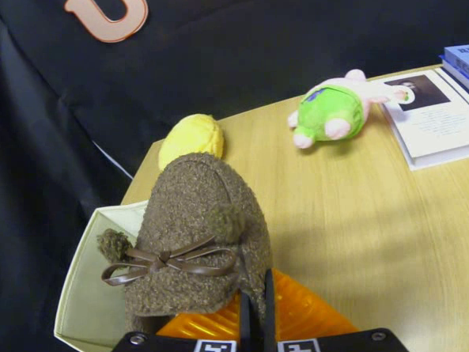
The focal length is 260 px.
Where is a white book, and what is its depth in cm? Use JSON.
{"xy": [443, 133], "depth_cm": 33.9}
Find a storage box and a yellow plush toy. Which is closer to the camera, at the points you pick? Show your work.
Storage box: at (91, 317), depth ≈ 24.0 cm
Yellow plush toy: at (197, 133), depth ≈ 52.6 cm
Depths: 24.0 < 52.6
Answer: storage box
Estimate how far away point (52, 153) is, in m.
0.73
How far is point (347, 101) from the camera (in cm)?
38.5
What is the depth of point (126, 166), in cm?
100.4
